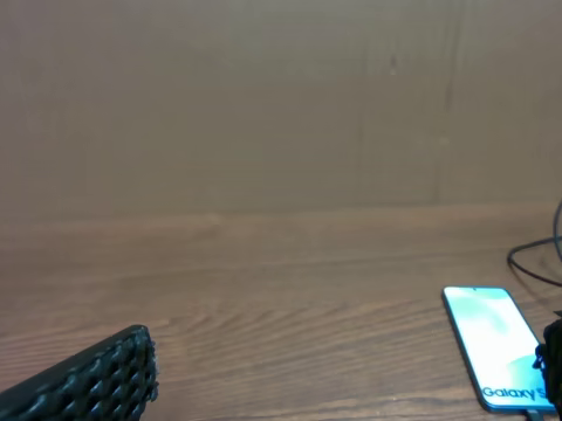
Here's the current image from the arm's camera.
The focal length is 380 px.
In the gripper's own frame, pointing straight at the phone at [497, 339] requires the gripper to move down.
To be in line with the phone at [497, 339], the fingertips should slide 15 cm to the right.
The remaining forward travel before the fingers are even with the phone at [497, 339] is 20 cm.
